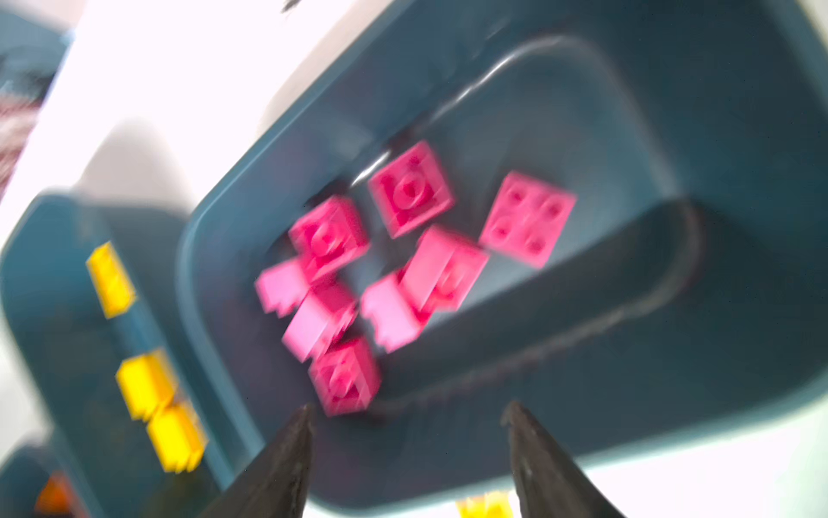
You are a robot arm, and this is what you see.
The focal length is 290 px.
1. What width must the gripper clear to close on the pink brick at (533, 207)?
0.033 meters
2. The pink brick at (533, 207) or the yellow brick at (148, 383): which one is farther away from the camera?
the yellow brick
